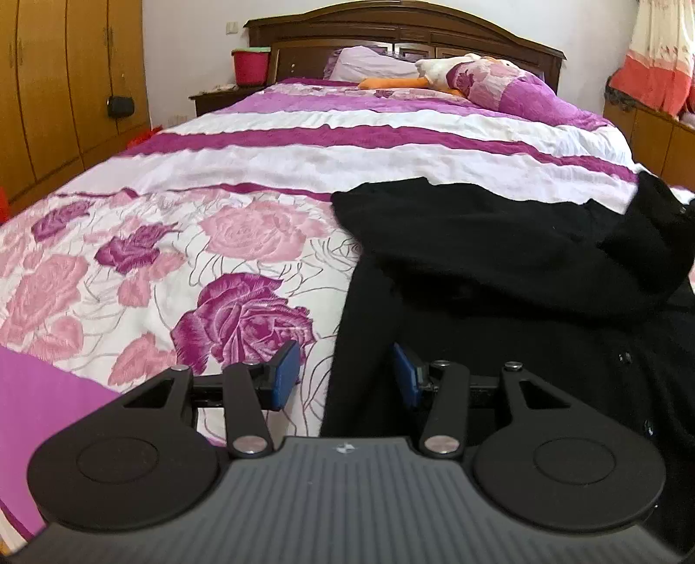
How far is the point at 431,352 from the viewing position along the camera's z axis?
0.17m

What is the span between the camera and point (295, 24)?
63.87 inches

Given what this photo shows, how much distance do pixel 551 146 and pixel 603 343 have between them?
25.52 inches

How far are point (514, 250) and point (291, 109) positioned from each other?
94.9cm

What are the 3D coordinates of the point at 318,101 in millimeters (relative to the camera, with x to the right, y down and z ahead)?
(-105, -624, 1071)

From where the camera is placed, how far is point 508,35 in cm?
151.0

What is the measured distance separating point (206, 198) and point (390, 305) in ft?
0.86

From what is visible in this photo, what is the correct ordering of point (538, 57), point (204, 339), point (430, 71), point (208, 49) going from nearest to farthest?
point (204, 339) < point (430, 71) < point (538, 57) < point (208, 49)

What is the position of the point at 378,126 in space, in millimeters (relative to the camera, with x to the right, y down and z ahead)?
(70, -320, 660)

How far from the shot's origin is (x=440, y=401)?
0.08 m

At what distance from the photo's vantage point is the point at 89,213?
33.5cm

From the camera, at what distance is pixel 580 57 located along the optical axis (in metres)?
1.49

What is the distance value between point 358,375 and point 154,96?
277.2 cm

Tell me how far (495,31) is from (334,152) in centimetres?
200.4

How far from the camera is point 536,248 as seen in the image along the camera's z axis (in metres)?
0.23

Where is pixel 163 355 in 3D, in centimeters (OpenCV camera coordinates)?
(-11.2, 5.1, 17.2)

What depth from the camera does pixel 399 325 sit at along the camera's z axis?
18.2 cm

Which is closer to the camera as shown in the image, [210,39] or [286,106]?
[286,106]

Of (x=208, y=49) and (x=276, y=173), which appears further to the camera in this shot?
(x=208, y=49)

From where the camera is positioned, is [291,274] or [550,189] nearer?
[291,274]

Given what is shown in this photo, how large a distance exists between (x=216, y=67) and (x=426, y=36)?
1453mm

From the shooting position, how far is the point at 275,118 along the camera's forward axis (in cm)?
79.4

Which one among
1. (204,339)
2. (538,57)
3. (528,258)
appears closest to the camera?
(204,339)
